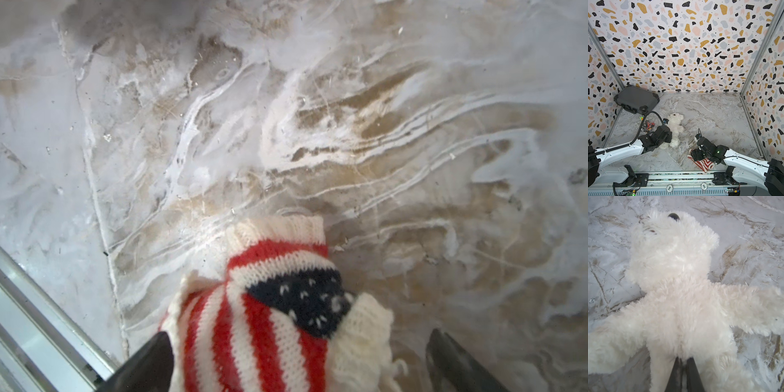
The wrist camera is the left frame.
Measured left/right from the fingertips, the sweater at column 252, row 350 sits 0.6 inches to the left.
